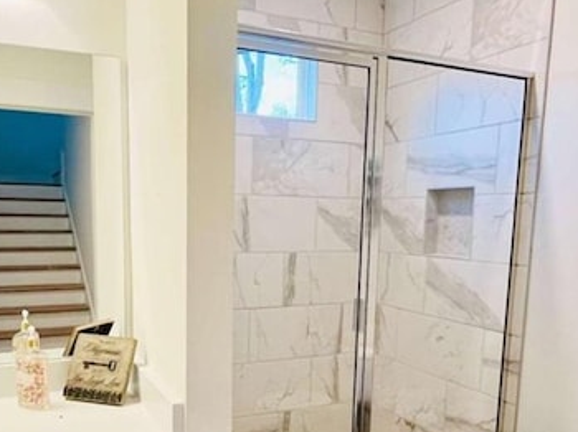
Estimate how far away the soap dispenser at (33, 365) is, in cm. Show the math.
Edges: (25, 309), (34, 409)
Actual size ≈ 31.0 cm
Apparent size = √((34 - 25)² + (409 - 309)²) = 100 px
Focal length ≈ 560 px
Distance = focal length × actual size / apparent size = 560 × 31.0 / 100 = 173.6 cm
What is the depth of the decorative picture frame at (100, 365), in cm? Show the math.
Edges: (104, 335), (94, 403)
Actual size ≈ 22.3 cm
Apparent size = √((104 - 94)² + (403 - 335)²) = 69 px
Distance = focal length × actual size / apparent size = 560 × 22.3 / 69 = 181.0 cm
